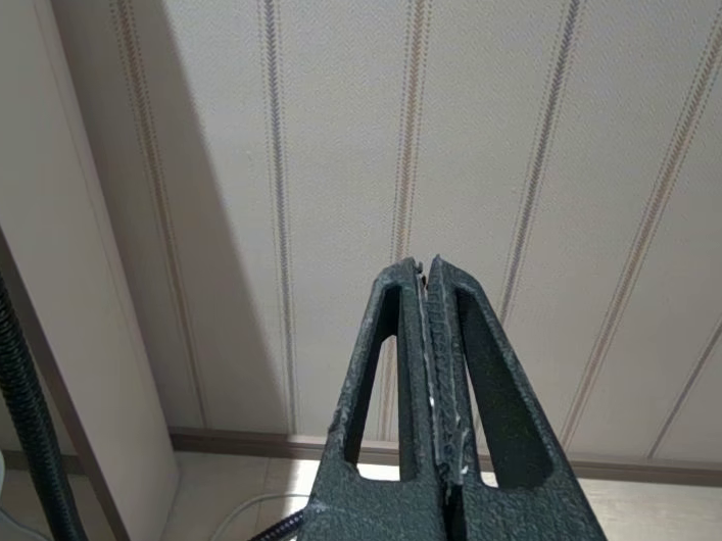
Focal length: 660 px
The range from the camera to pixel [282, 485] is 86.5cm.
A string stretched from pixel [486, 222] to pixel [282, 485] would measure 47.3cm.
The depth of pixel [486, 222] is 61.4cm.
